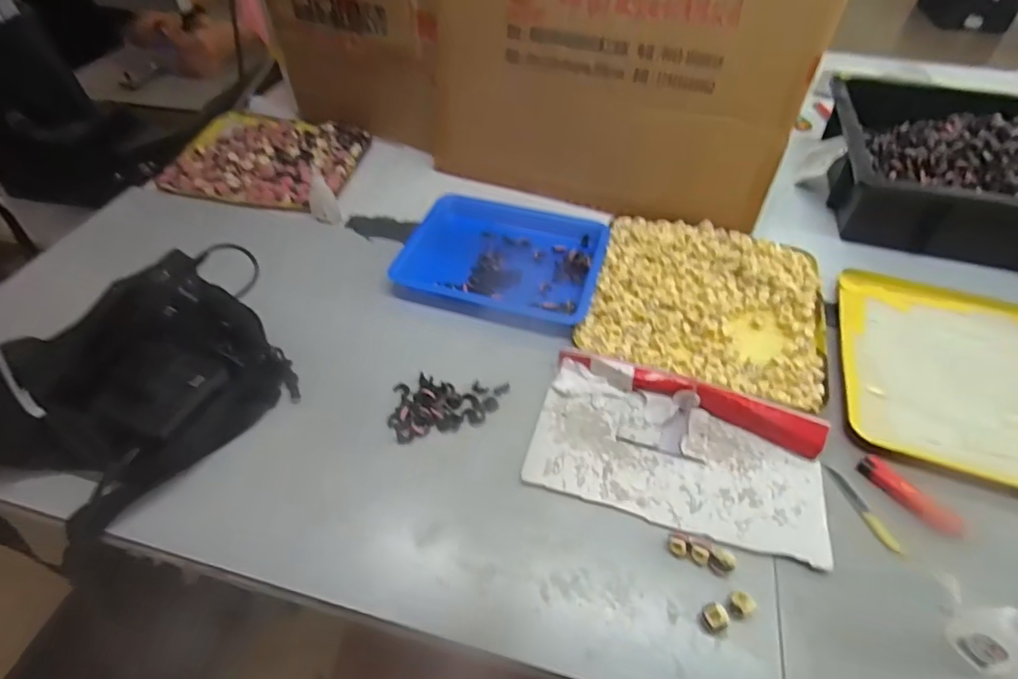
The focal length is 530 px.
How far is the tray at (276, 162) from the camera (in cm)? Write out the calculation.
Edges: (155, 181), (371, 137)
Physical span ≈ 31.0 cm
Apparent span = √((371 − 155)² + (181 − 137)²) = 220 px
Distance = focal length × physical span ÷ apparent span = 530 × 31.0 ÷ 220 = 74.7 cm
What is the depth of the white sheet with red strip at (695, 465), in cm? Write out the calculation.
Edges: (538, 412), (825, 502)
Physical span ≈ 25.4 cm
Apparent span = √((825 − 538)² + (502 − 412)²) = 301 px
Distance = focal length × physical span ÷ apparent span = 530 × 25.4 ÷ 301 = 44.7 cm
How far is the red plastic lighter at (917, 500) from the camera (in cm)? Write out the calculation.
Edges: (859, 460), (962, 535)
Physical span ≈ 10.3 cm
Apparent span = √((962 − 859)² + (535 − 460)²) = 127 px
Distance = focal length × physical span ÷ apparent span = 530 × 10.3 ÷ 127 = 43.0 cm
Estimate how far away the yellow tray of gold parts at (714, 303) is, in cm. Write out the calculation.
Edges: (575, 327), (826, 397)
Physical span ≈ 27.5 cm
Apparent span = √((826 − 575)² + (397 − 327)²) = 261 px
Distance = focal length × physical span ÷ apparent span = 530 × 27.5 ÷ 261 = 55.8 cm
